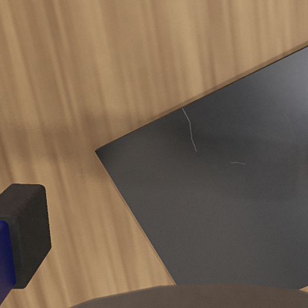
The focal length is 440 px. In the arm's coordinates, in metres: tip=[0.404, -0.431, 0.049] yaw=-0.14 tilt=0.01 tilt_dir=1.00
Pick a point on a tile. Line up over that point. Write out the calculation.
Tile: at (254, 180)
Spot straight below the gripper: (214, 179)
Gap right in the picture ~ 0.015 m
Gap up in the picture ~ 0.000 m
Picture right, in the arm's axes = (cos(yaw), sin(yaw)) = (cos(-0.14), sin(-0.14)) = (0.990, -0.140)
Picture up, in the arm's axes = (-sin(yaw), cos(yaw)) = (0.140, 0.990)
Move = gap right * picture right + gap up * picture up = 0.015 * (0.990, -0.140) + 0.000 * (0.140, 0.990) = (0.015, -0.002) m
Goal = tip + move = (0.404, -0.431) + (0.015, -0.002) = (0.419, -0.433) m
Length of the move = sqrt(0.015**2 + (-0.002)**2) = 0.015 m
Lined up already (within 0.02 m)? 0.015 < 0.02, so yes
